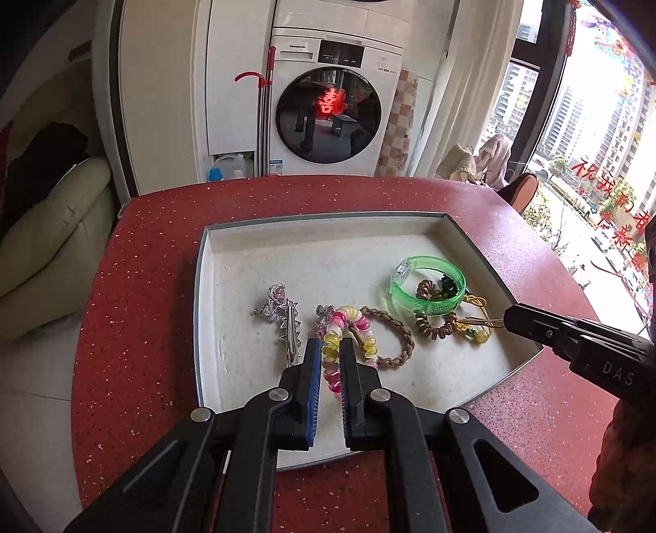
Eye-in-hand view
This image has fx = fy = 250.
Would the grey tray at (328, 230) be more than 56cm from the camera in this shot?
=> no
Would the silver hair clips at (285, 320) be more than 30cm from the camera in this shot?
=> no
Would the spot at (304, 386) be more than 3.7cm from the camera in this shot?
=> yes
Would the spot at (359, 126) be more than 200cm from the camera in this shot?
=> no
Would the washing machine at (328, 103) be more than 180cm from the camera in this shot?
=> no
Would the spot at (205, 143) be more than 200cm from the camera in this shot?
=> no
